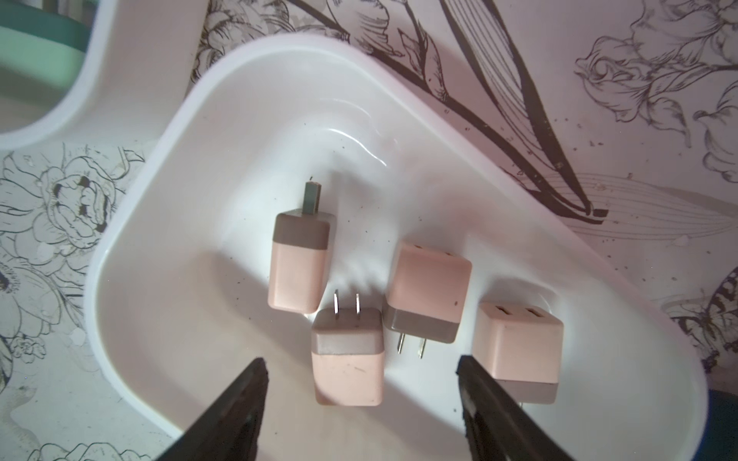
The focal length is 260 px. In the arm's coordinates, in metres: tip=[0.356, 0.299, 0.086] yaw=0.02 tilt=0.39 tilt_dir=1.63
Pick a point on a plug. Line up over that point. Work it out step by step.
Plug: pixel (347, 335)
Where the gripper would land: (367, 302)
Error right in the picture ≈ -0.011 m
Error up in the picture ≈ -0.009 m
Picture right, in the arm's axes = (cos(yaw), sin(yaw)) = (cos(0.02), sin(0.02)) = (1.000, 0.020)
Picture up, in the arm's axes = (-sin(yaw), cos(yaw)) = (-0.020, 1.000)
Move = error right × picture right + error up × picture up = -0.011 × (1.000, 0.020) + (-0.009) × (-0.020, 1.000) = (-0.011, -0.009) m
New position = tip + move = (0.356, 0.299) + (-0.011, -0.009) = (0.345, 0.290) m
Distance to move = √((-0.011)² + (-0.009)²) = 0.014 m
Lined up before moving (within 0.02 m)? 0.014 < 0.02, so yes
